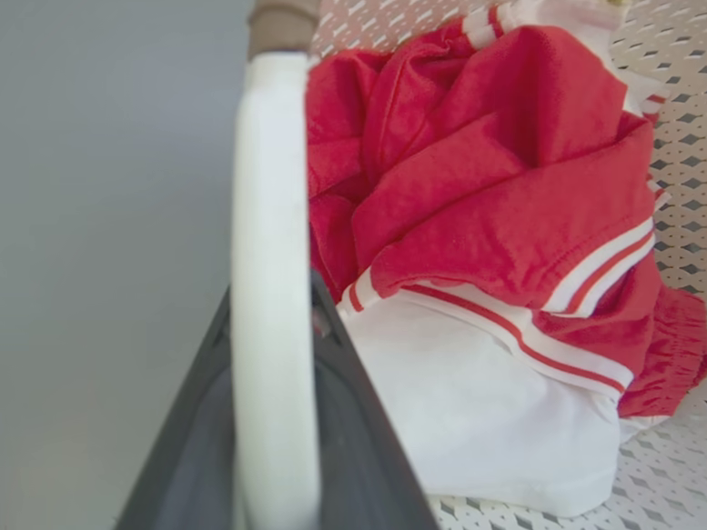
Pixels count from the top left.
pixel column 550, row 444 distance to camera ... 0.178 meters
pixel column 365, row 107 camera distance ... 0.174 meters
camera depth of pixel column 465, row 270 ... 0.150 meters
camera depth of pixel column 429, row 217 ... 0.160 meters
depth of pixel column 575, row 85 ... 0.164 meters
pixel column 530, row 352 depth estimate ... 0.173 meters
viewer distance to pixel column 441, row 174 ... 0.161 meters
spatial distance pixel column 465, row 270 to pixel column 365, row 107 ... 0.073 meters
